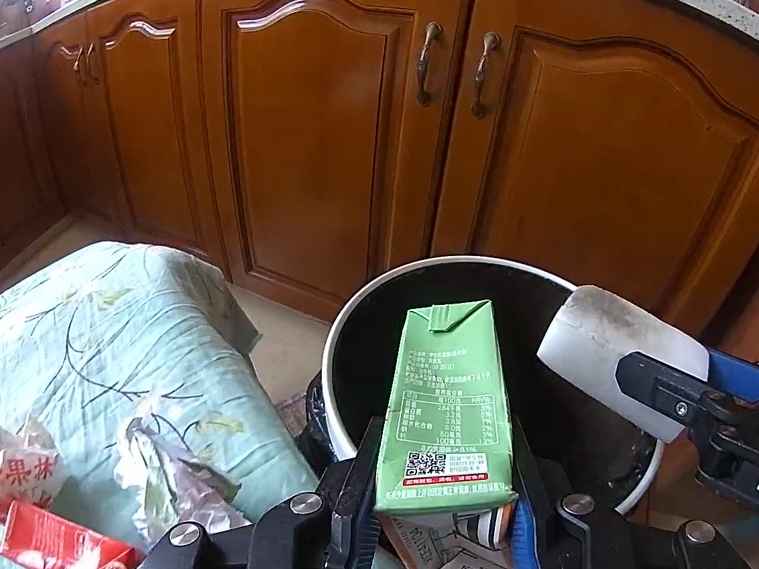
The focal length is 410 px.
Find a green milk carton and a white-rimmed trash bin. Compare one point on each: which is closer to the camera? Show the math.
Green milk carton: at (444, 412), depth ~ 10.8 cm
White-rimmed trash bin: at (343, 345), depth ~ 22.6 cm
Comparison: 10.8 < 22.6
Closer to the camera: green milk carton
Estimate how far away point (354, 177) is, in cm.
58.2
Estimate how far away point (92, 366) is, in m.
0.203
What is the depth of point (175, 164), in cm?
67.9
